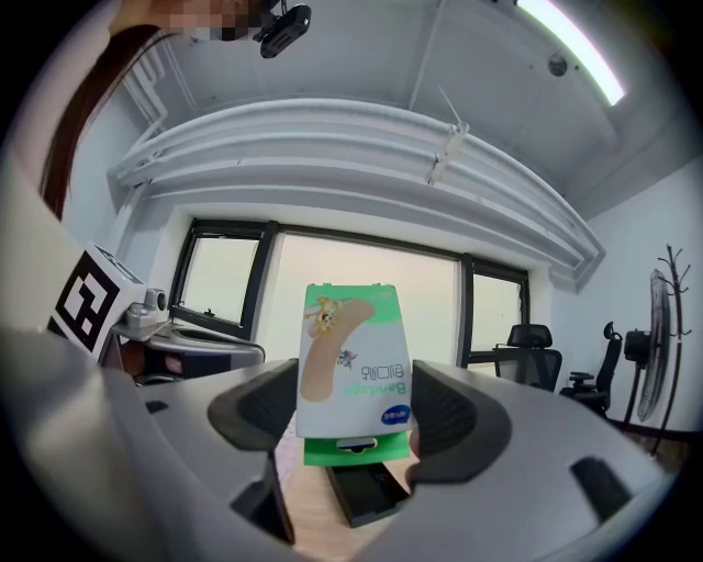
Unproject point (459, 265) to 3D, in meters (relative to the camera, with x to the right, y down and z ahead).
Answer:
(0.965, -0.147, 1.370)

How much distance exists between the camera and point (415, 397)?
3.06 inches

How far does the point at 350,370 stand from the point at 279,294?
1.297m

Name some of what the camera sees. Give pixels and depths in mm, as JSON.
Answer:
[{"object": "package", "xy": [354, 368], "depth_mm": 90}]

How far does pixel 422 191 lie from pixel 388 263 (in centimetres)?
61.6

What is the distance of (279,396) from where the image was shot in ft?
0.222

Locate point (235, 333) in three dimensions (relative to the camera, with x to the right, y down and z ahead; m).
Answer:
(-0.894, 0.393, 1.062)

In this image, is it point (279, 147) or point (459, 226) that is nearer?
point (279, 147)

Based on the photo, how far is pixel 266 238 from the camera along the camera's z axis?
1219mm

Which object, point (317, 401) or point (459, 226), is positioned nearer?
point (317, 401)

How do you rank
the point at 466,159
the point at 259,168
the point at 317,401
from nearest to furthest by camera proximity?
the point at 317,401, the point at 466,159, the point at 259,168

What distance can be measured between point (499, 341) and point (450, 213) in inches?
51.66

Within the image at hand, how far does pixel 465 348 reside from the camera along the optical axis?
46.12 inches

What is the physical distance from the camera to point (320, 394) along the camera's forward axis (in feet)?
0.266

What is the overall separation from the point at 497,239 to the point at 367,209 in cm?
109.7

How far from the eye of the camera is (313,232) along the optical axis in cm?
129.5

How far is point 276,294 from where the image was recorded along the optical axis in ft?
4.070

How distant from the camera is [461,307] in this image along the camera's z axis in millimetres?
1275
